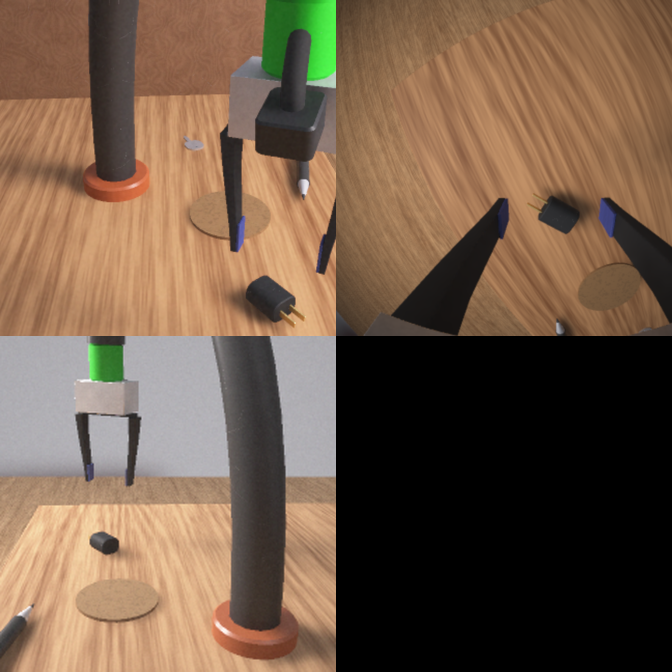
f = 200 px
How far does the coaster seen at (609, 286) sit from the plug seen at (556, 214) (centimeters)? Digits only. Answer: 15.7
Find the depth of the spot at (397, 166). Give it in centimeters. Digits only. Answer: 131.9
How distant is the spot at (340, 132) from the spot at (414, 65) (centimeters)? Digits only. Answer: 96.0
the camera and the coaster seen at (609, 286) more than 10 cm apart? Answer: Yes.
Compute the depth of the plug seen at (556, 214) in camera coordinates. Give it in centimeters. Digits only. Answer: 20.6
how far away is the spot at (550, 175) from the camera in this shot
Give it in centimeters. Digits only. Answer: 22.5
